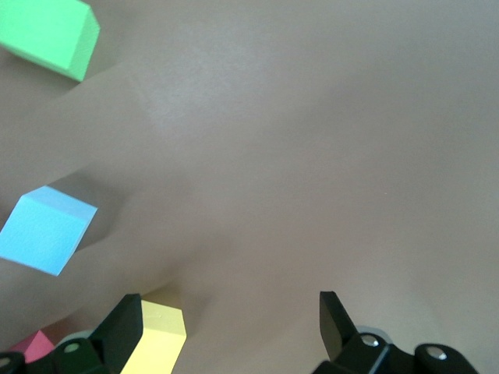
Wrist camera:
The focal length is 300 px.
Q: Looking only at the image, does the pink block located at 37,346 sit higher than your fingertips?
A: No.
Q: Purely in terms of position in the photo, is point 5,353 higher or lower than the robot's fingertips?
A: Lower.
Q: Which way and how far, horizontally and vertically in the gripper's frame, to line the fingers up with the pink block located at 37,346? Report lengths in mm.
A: Left 224mm, down 133mm.
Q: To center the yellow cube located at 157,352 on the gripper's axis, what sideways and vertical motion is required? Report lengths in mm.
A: Left 93mm, down 142mm.
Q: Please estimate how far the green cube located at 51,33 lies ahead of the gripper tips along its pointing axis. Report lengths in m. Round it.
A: 0.12m.
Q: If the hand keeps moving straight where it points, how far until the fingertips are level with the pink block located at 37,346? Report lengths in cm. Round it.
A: 15cm.
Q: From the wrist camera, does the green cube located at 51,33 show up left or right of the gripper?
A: Left.
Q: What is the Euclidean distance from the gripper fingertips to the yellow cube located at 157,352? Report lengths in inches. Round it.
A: 9in.
